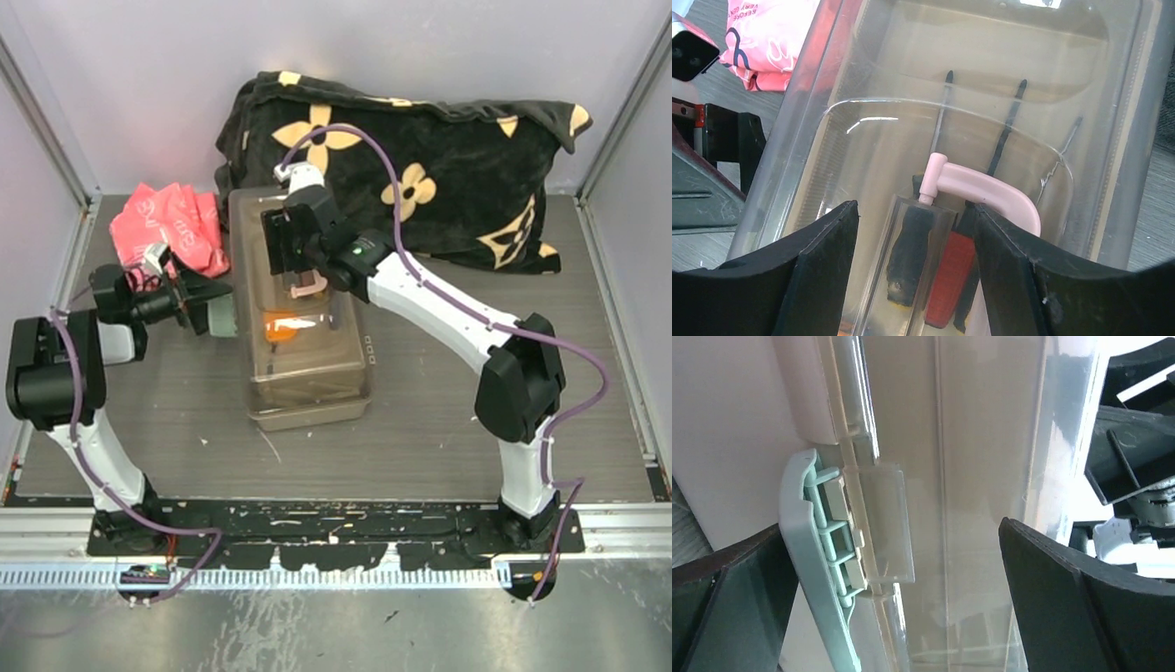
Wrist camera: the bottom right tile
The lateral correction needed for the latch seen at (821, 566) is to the left.
